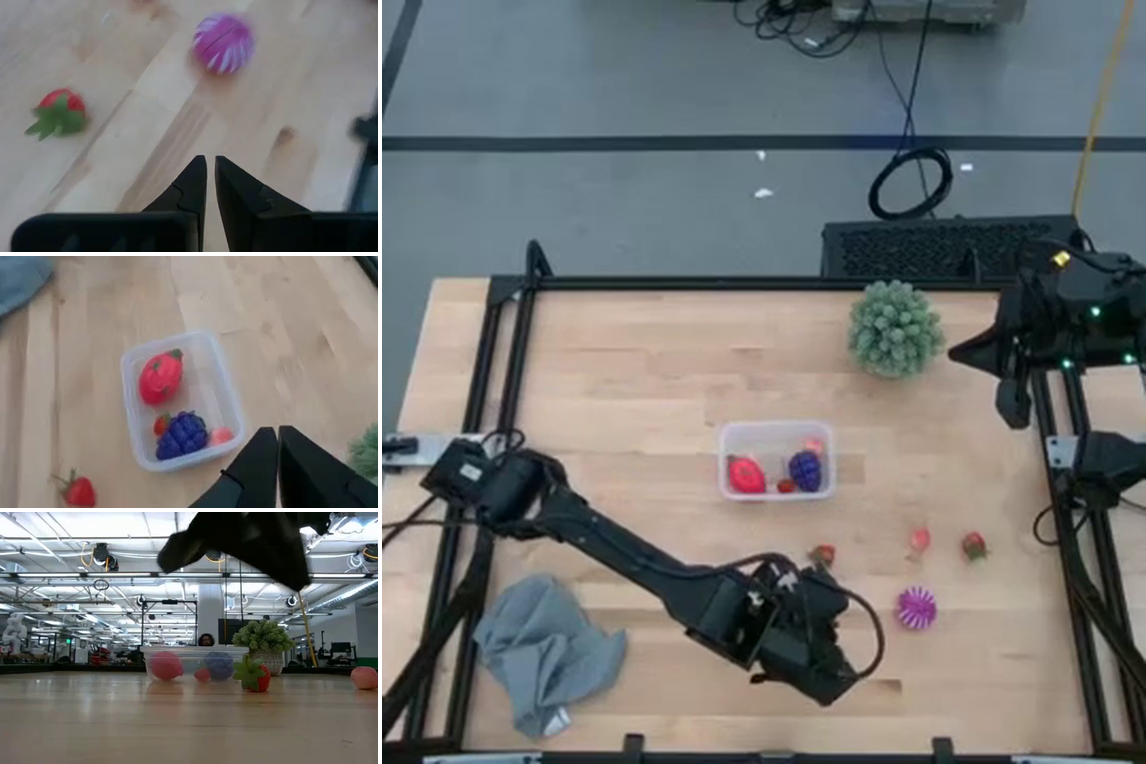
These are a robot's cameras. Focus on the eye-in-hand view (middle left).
left/right shift for the red fruit at (159, 376) (inches; positive means right)	-4.2
fingertip plane to the red fruit at (159, 376) (inches)	12.8
